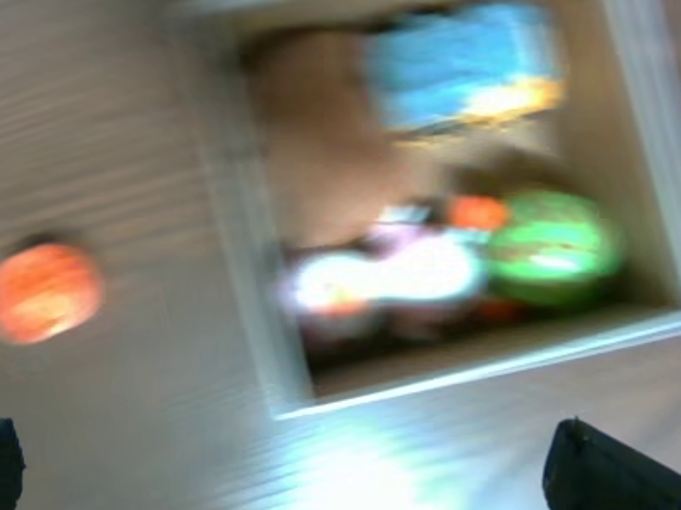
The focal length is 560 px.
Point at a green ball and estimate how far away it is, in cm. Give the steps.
Position in the image: (555, 249)
Opposite edges: (500, 230), (615, 272)
Span in the image = sqrt((615 - 500)^2 + (272 - 230)^2) = 122 px
Real span: about 6.3 cm
Depth = focal length * real span / span in the image = 560 * 6.3 / 122 = 28.9 cm
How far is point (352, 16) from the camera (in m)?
0.276
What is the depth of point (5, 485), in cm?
9.2
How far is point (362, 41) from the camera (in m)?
0.273
